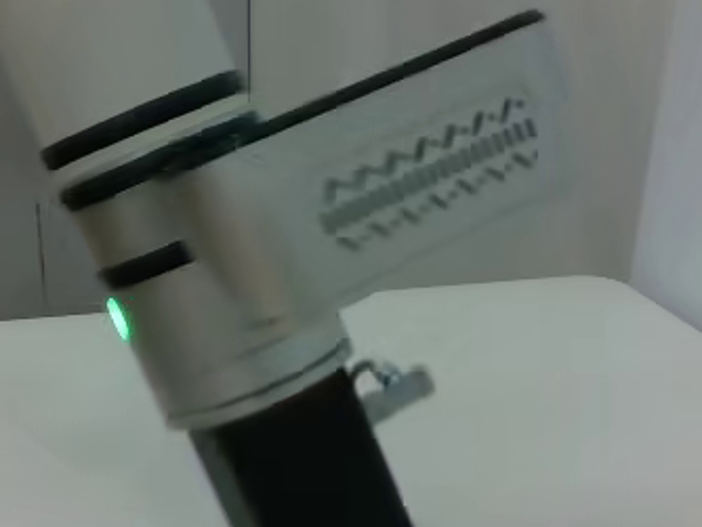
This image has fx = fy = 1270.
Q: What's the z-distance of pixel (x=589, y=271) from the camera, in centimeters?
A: 119 centimeters
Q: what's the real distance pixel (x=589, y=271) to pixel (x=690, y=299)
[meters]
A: 0.34 meters
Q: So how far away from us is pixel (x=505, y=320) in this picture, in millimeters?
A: 820 millimeters
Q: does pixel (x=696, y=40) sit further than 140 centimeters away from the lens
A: no
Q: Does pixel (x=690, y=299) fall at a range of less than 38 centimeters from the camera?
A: no
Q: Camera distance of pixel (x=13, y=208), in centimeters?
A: 207 centimeters
